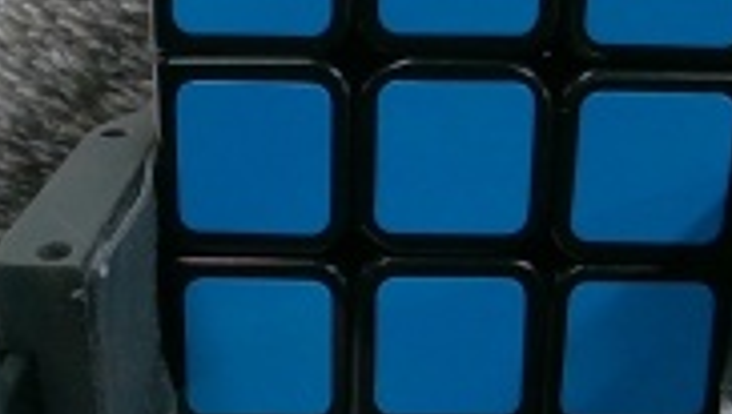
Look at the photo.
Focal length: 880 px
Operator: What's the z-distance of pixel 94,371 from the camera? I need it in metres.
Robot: 0.071 m
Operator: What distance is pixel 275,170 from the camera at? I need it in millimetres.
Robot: 87 mm
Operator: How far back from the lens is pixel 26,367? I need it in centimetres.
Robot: 7.0 cm
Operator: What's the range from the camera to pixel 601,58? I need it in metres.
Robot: 0.082 m
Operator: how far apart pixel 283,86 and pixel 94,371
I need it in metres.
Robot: 0.032 m
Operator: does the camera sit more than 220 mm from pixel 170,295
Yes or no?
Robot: no
